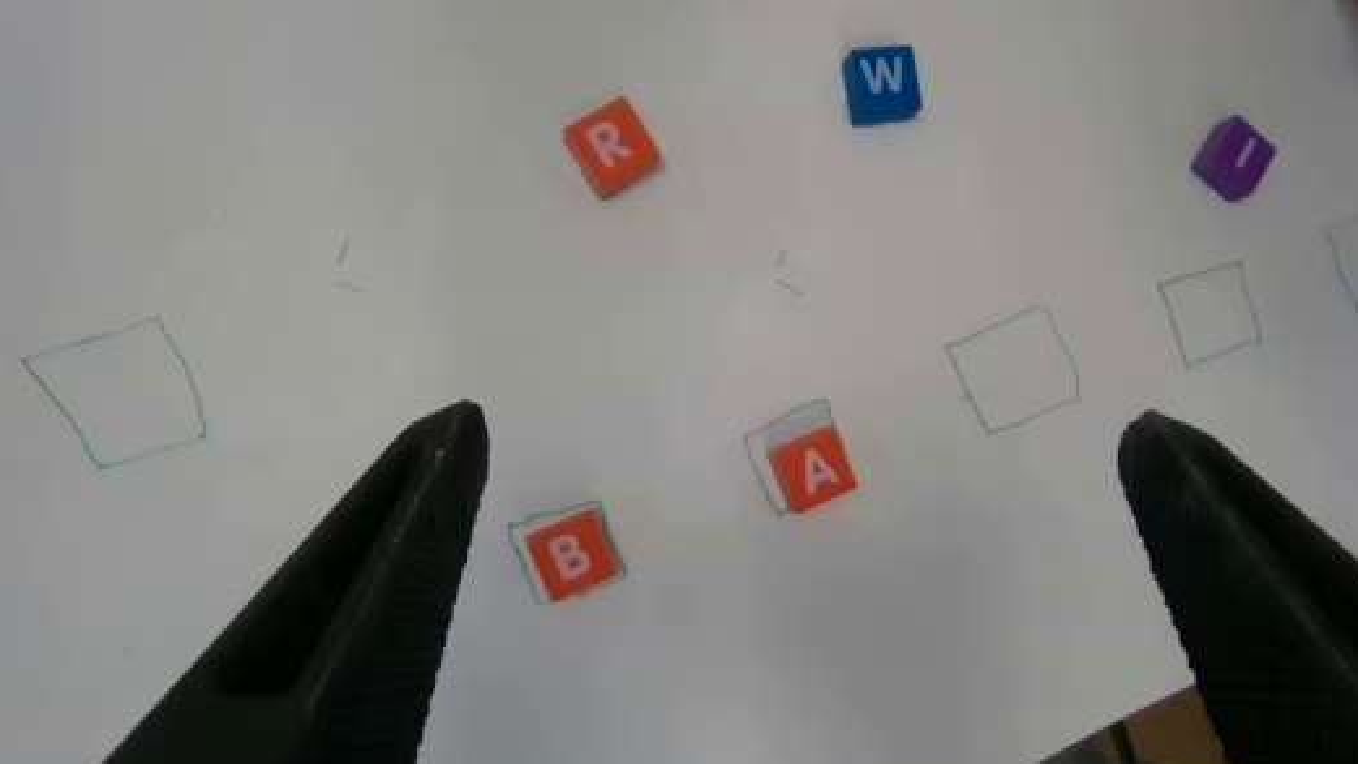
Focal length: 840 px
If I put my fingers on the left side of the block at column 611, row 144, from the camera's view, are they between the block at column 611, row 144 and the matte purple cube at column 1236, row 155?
no
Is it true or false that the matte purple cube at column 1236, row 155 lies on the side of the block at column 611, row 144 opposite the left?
true
